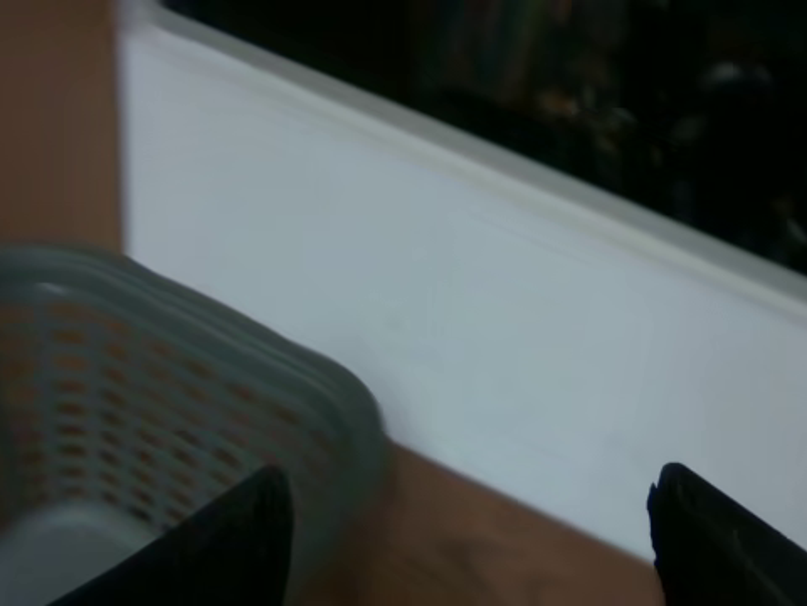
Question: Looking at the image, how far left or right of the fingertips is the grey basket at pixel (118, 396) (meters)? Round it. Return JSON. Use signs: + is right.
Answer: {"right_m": -0.27}

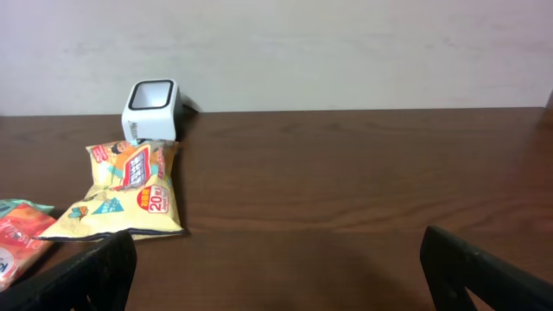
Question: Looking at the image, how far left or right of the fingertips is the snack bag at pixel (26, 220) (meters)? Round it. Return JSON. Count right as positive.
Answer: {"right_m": -0.26}

